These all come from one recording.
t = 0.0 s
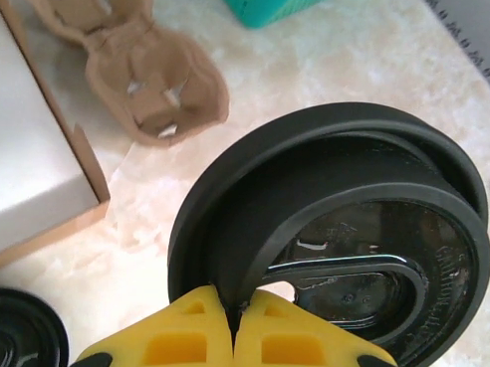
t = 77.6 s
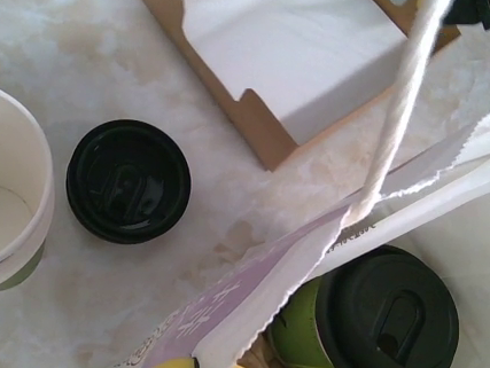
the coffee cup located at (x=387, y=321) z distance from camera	24.6 cm.
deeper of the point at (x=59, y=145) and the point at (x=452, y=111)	The point at (x=452, y=111).
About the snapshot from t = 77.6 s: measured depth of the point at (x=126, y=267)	33.4 cm.
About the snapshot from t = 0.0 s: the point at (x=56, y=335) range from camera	24.3 cm.
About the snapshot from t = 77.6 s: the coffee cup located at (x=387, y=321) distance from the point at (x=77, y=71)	30.1 cm.
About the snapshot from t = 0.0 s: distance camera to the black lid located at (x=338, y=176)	8.0 cm.
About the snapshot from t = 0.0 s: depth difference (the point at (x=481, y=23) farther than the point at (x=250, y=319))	52.7 cm.
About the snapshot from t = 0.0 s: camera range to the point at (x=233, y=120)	38.0 cm.
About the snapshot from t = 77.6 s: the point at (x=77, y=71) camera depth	37.2 cm.
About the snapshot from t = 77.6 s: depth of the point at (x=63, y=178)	33.9 cm.
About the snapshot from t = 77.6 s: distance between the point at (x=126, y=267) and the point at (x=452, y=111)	37.8 cm.
